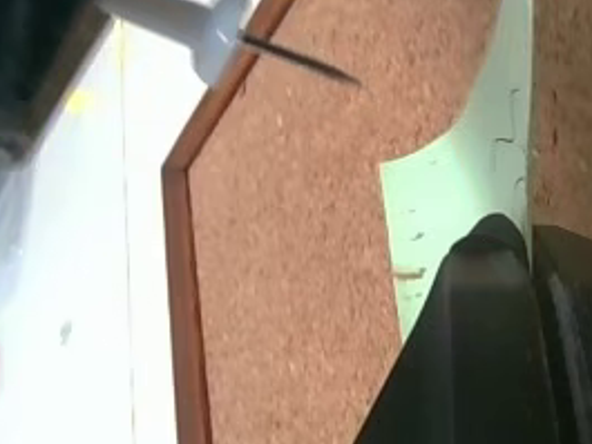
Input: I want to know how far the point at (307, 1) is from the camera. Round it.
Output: 11 inches
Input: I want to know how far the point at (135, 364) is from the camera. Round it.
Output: 15 inches
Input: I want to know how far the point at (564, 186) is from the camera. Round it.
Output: 6 inches
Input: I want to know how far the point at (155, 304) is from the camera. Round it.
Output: 15 inches
